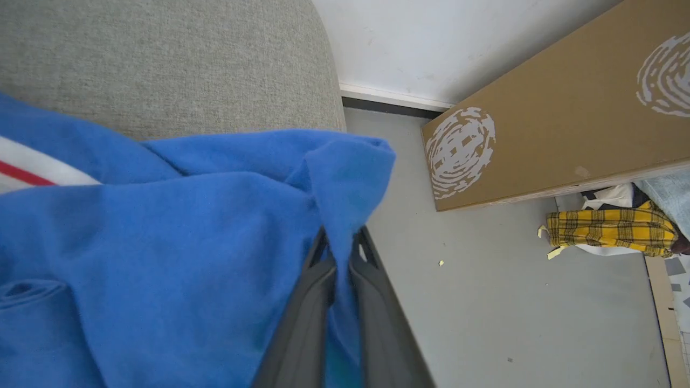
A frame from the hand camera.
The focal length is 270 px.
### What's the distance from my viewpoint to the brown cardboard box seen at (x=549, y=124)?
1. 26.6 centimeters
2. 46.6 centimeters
2

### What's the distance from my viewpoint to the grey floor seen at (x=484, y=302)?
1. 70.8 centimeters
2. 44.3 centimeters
1

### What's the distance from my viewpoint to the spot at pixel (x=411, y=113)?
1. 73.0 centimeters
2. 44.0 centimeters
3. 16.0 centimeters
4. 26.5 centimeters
1

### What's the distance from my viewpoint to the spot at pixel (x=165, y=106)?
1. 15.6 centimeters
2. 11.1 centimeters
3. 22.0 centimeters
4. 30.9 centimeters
1

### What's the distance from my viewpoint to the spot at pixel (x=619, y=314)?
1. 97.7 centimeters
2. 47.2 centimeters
1

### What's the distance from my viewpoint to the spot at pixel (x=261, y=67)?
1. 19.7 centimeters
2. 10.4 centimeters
1

